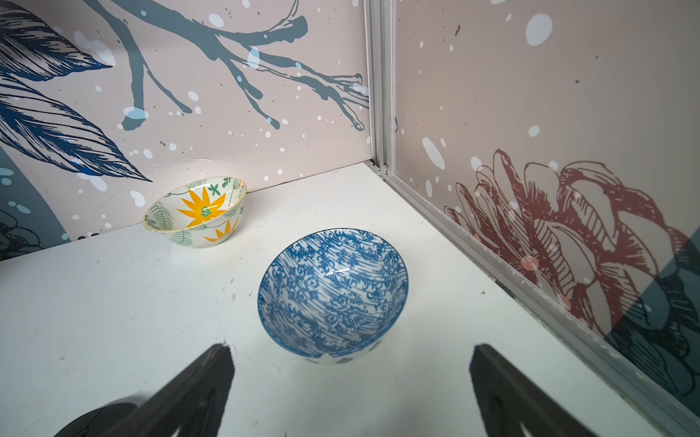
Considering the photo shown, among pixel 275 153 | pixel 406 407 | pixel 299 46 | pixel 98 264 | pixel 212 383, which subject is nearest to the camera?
pixel 212 383

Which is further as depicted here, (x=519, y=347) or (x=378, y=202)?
(x=378, y=202)

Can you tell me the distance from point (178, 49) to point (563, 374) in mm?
576

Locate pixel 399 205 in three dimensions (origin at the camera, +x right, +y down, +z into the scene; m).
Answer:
(0.074, -0.015, 0.371)

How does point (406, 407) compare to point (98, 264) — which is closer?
point (406, 407)

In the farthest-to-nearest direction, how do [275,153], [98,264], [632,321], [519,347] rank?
[275,153] → [98,264] → [632,321] → [519,347]

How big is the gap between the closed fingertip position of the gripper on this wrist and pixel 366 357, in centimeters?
12.3

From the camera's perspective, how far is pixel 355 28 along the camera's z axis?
450 mm

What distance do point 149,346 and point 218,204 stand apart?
19.5cm

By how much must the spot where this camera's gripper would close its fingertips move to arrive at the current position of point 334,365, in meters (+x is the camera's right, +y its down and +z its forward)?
(-0.014, 0.063, 0.105)

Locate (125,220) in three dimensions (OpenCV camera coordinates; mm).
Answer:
(-398, 7, 433)

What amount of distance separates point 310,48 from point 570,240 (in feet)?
1.519

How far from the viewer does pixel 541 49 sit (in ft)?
0.769

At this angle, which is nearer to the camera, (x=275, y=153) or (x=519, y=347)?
(x=519, y=347)

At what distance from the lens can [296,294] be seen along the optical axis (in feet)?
0.744

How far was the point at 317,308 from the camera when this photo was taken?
0.745 ft

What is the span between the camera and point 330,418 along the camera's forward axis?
0.173 m

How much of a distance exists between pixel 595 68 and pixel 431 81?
20.6cm

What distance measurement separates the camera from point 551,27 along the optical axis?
223 mm

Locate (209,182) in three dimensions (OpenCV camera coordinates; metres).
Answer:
(-0.212, -0.047, 0.369)

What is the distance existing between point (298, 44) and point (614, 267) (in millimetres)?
507

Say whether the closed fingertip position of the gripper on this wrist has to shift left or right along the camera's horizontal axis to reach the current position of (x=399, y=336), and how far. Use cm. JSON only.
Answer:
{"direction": "right", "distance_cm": 4.2}

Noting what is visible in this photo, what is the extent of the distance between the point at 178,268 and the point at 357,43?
45.8cm

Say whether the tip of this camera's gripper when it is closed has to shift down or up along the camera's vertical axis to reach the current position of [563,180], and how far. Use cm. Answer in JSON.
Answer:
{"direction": "up", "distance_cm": 8.5}

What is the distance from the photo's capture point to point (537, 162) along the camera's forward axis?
265 mm

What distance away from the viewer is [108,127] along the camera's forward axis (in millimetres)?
380

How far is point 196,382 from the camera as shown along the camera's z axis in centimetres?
7.6
